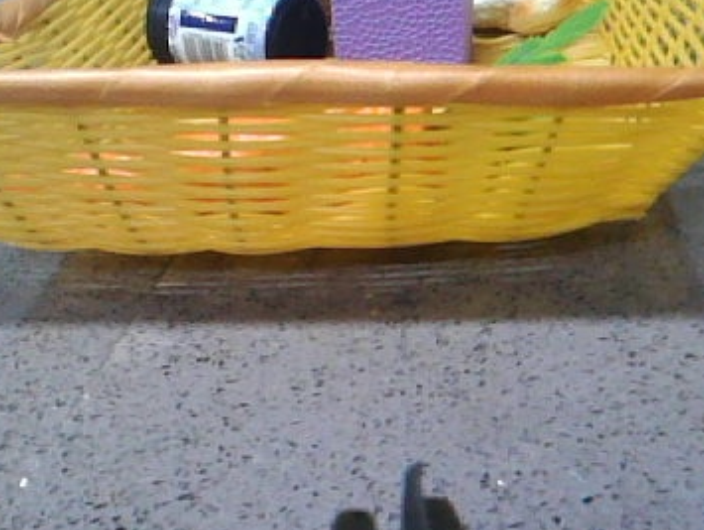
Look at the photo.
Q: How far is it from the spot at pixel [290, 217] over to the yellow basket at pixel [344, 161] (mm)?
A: approx. 28 mm
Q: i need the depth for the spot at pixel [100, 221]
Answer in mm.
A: approx. 293 mm
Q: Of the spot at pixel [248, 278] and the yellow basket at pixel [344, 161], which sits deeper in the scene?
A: the spot at pixel [248, 278]
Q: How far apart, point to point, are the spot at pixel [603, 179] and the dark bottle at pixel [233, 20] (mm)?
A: approx. 234 mm
